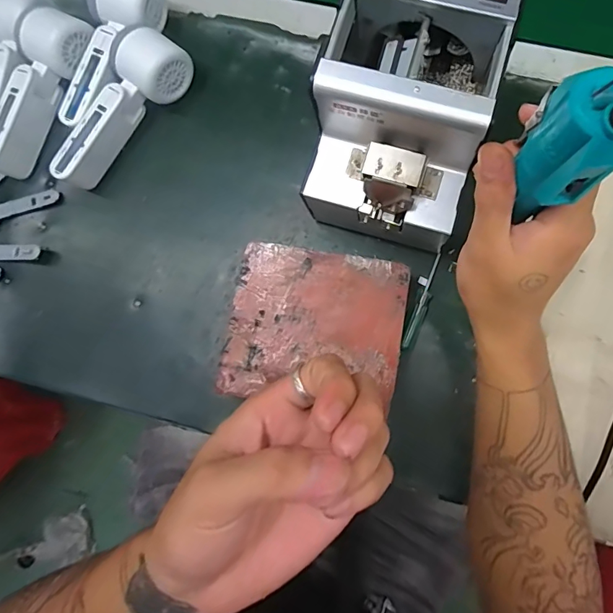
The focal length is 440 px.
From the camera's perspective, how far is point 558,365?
1.217 feet

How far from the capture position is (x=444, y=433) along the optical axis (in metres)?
0.385

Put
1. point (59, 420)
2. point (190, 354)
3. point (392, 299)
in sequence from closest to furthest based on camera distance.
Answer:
point (392, 299), point (190, 354), point (59, 420)

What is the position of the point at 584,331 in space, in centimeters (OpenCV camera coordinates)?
(25.2, 2.3, 37.1)

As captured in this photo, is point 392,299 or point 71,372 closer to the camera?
point 392,299

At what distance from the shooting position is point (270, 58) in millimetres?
432

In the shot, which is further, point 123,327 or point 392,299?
point 123,327

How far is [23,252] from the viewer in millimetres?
447

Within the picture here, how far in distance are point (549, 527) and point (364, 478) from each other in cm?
17.6

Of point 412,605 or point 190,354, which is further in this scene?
point 412,605

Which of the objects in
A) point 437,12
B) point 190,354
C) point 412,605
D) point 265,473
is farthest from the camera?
point 412,605

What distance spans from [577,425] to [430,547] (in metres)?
0.251

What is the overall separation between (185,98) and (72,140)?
114 mm

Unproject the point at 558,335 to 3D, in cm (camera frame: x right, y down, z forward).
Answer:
(22.7, 2.6, 37.3)

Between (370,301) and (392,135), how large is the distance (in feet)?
0.449

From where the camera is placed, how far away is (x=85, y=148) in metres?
0.418

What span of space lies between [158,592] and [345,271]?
23.5cm

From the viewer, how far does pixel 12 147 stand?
44.2cm

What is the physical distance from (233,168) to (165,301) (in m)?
0.147

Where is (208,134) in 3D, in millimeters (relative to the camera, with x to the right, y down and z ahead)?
(-100, -180, 453)

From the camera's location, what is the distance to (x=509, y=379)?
0.289m

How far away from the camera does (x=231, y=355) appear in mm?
382

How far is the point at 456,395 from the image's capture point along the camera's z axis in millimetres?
384
